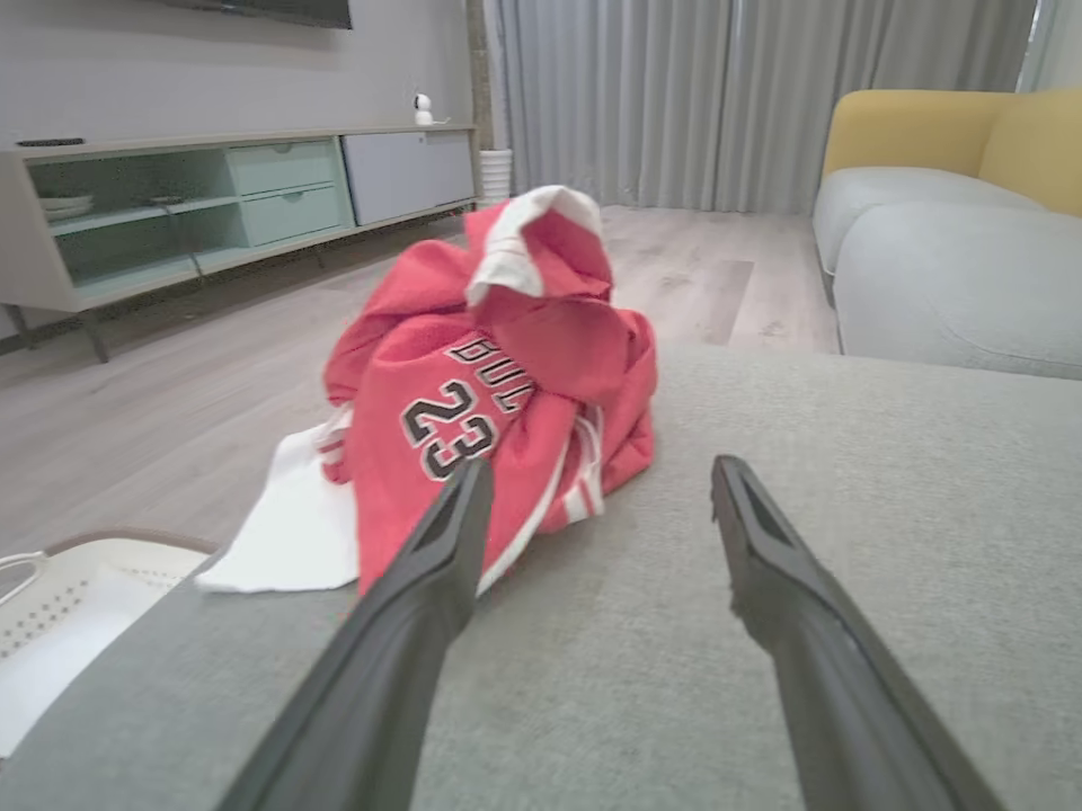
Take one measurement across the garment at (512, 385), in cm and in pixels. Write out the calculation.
Real size ≈ 18.3 cm
Endpoints: (324, 470), (648, 325)
Apparent size = √((648 - 324)² + (470 - 325)²) = 355 px
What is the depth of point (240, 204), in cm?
163.7
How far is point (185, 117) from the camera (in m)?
1.703
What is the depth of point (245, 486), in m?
0.932
